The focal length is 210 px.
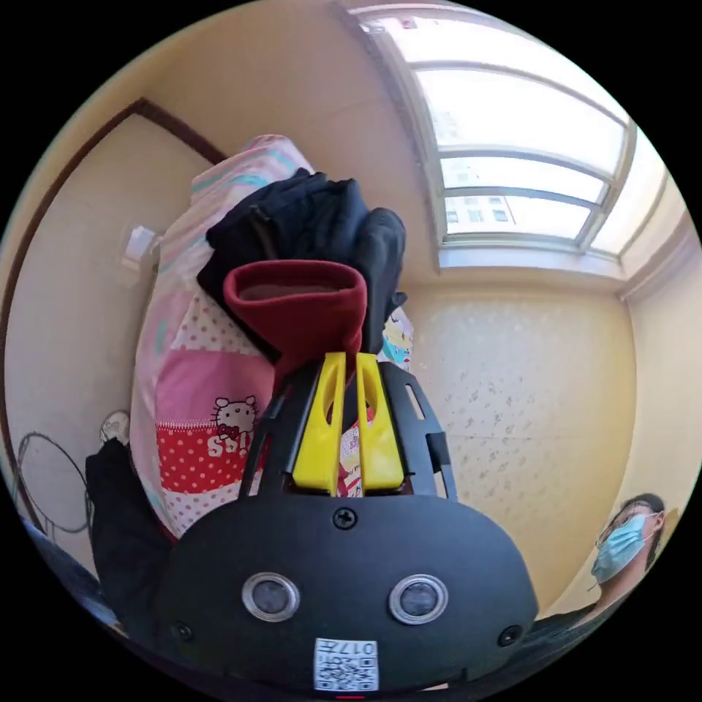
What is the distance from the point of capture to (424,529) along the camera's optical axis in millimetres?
42

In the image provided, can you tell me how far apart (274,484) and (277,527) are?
0.017 metres

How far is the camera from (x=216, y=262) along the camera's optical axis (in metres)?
0.278

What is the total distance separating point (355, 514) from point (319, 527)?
0.035 ft

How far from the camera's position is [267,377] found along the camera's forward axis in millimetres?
387

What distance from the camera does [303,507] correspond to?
4.8 cm

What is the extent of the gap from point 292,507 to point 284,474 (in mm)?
16

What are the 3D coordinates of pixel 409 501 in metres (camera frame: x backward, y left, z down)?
(-0.050, -0.016, 0.041)

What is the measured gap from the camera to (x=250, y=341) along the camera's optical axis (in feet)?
1.190

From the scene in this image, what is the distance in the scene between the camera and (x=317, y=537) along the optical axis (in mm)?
41

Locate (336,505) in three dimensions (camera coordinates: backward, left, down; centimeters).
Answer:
(-4.9, 0.5, 4.1)

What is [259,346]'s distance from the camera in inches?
14.93

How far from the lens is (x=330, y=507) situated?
1.91 inches

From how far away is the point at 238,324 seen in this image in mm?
340

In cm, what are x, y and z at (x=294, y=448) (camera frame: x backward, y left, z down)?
(-7.0, 2.2, 3.3)
